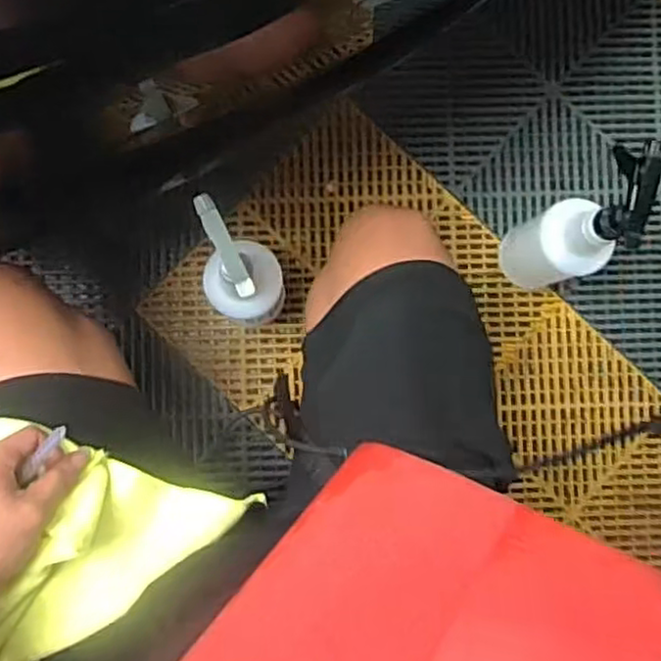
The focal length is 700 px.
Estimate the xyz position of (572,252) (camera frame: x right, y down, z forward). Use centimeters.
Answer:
(26.0, -8.5, 75.5)

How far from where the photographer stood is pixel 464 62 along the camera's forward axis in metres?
0.928

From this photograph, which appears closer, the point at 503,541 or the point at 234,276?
the point at 503,541

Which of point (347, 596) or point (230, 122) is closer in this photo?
point (347, 596)

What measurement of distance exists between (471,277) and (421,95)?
251 millimetres

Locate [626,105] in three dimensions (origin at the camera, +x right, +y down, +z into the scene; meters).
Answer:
(0.395, -0.301, 0.935)

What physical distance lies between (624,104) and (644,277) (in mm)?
234

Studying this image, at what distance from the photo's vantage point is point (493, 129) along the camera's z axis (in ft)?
3.051

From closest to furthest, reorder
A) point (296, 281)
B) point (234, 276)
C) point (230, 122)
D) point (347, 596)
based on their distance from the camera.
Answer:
point (347, 596) < point (234, 276) < point (230, 122) < point (296, 281)

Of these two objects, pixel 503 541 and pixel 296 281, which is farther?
pixel 296 281

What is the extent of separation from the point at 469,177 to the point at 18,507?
26.70 inches

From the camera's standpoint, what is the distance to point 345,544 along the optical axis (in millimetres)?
144

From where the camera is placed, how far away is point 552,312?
0.921 metres

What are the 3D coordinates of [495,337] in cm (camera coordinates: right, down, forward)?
(21.7, 0.9, 92.4)

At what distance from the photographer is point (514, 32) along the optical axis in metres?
0.930

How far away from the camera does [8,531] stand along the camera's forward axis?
471 millimetres

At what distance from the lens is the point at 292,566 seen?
14.1 centimetres

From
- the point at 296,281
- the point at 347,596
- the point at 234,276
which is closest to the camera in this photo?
the point at 347,596

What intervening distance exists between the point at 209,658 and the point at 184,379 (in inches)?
31.02

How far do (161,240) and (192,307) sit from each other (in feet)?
0.319

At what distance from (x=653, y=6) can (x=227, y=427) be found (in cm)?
80.0

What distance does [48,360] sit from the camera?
0.594 m

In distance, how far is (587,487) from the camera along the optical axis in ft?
2.993
